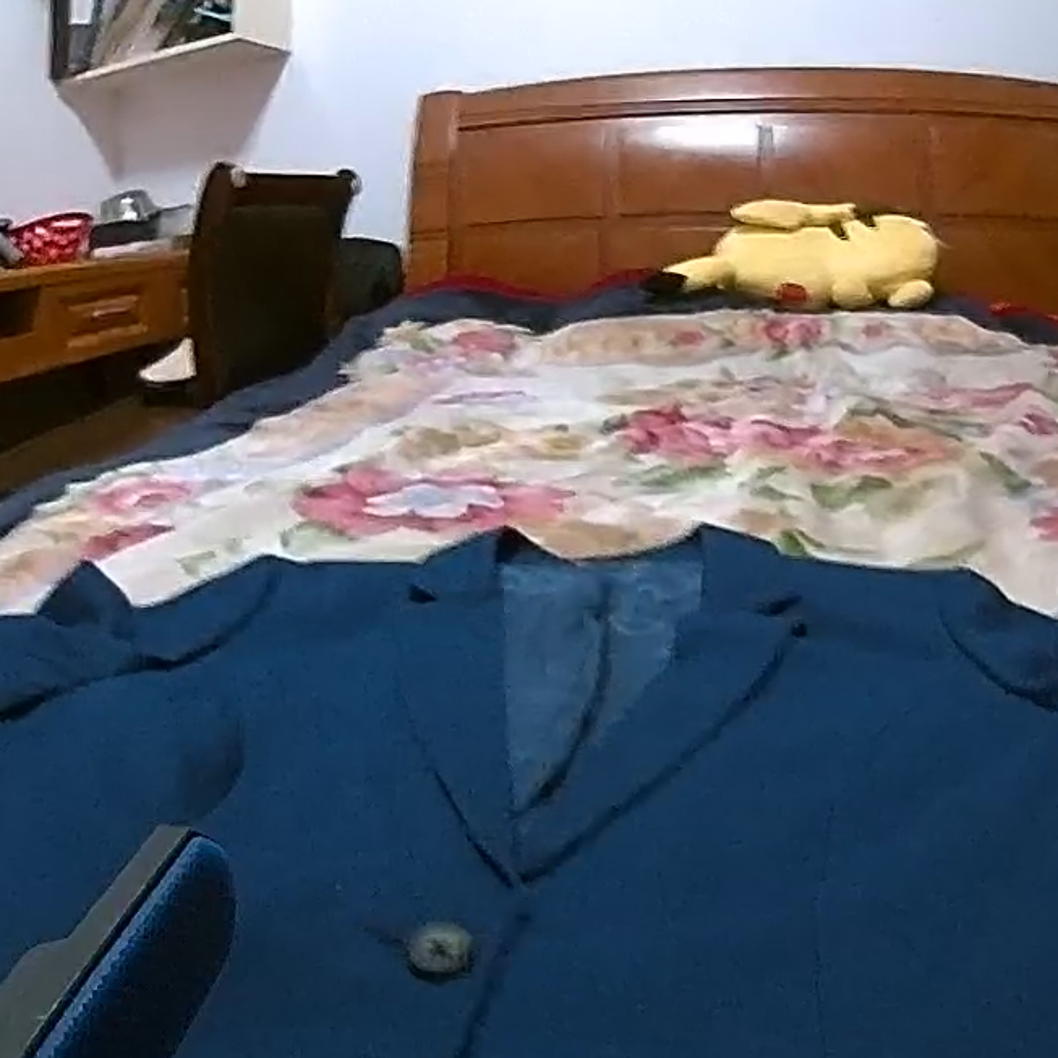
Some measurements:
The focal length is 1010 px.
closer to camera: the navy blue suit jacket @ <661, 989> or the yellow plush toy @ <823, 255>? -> navy blue suit jacket
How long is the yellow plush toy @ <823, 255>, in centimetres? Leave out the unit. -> 37.7
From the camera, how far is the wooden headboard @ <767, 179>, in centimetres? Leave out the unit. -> 175.4
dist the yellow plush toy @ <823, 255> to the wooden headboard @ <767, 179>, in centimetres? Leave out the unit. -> 26.9
